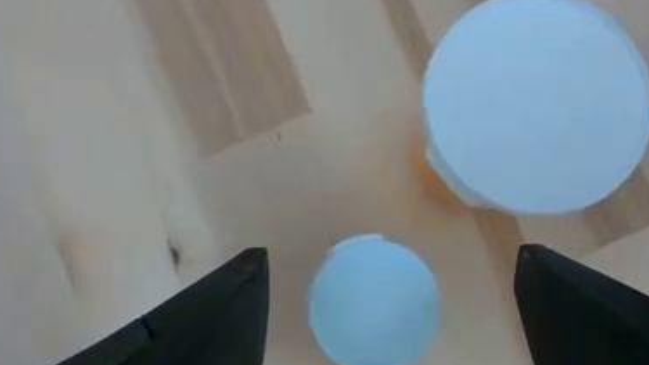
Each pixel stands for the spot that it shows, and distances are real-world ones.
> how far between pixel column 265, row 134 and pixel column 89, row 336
I'd say 8.2 centimetres.
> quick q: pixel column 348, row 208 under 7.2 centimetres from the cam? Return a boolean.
False
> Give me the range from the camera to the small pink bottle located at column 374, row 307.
That's 11.0 centimetres.
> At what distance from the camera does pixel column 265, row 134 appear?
It's roughly 17.6 centimetres from the lens.
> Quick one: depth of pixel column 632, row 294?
Its depth is about 8.0 centimetres.
